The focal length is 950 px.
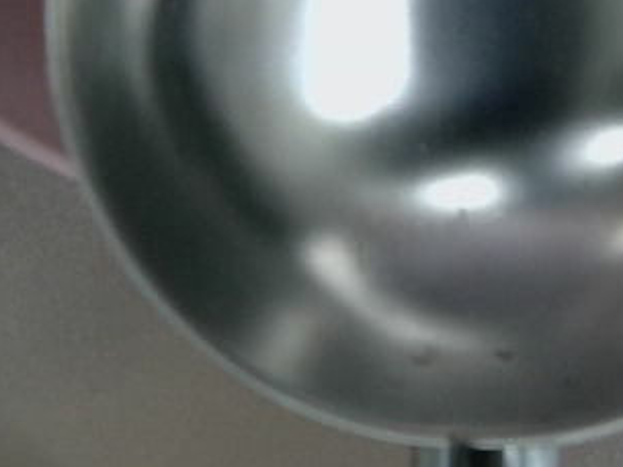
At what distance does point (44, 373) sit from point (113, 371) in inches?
0.77

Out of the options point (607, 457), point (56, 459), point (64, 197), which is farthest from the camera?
point (56, 459)

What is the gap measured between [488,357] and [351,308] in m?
0.017

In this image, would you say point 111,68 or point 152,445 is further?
point 152,445

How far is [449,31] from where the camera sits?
0.116 metres

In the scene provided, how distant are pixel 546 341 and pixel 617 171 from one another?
23mm

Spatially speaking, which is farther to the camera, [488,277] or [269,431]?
[269,431]

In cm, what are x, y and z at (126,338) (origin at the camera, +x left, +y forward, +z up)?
(4.9, 26.1, -2.8)

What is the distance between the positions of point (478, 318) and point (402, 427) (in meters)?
0.015

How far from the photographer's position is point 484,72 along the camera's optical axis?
11.6 cm

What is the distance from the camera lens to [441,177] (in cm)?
11.7

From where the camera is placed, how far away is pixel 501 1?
4.53 inches

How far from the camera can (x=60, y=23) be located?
4.30 inches

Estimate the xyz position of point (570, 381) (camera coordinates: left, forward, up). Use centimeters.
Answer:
(-3.0, 11.1, -1.7)

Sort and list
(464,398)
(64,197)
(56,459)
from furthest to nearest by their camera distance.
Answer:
(56,459)
(64,197)
(464,398)

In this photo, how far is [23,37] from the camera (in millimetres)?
141

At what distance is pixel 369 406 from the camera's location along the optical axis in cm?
11.2

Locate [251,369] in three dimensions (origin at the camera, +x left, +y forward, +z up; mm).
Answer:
(7, 114, -16)

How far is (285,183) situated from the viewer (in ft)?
0.386

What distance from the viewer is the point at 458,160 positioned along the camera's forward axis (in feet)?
0.385

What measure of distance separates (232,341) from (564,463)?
0.180 m

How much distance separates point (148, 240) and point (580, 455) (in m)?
0.188
